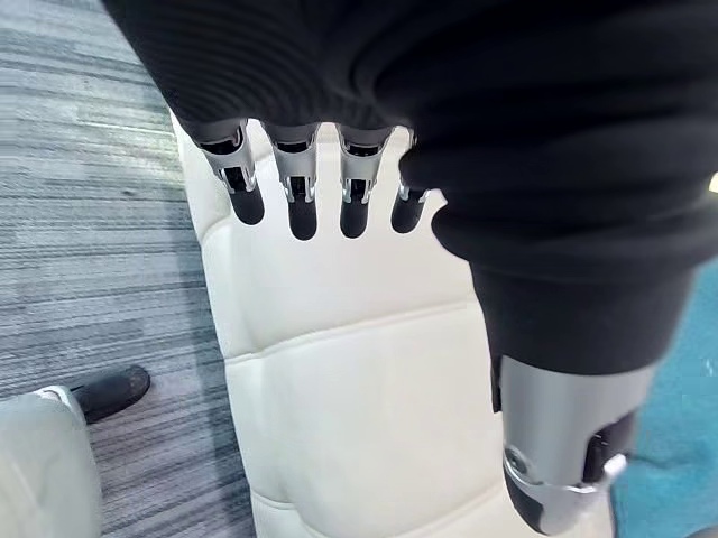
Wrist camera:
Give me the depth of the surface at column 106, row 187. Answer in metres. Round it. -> It's about 0.57 metres away.
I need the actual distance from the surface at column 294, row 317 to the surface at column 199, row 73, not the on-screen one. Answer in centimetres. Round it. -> Close to 27 centimetres.
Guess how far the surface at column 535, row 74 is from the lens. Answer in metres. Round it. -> I'd estimate 0.04 metres.
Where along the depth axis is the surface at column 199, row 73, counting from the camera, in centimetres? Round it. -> The surface at column 199, row 73 sits about 6 centimetres away.
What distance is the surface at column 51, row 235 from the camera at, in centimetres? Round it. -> About 52 centimetres.
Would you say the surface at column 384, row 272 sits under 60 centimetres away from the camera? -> Yes.
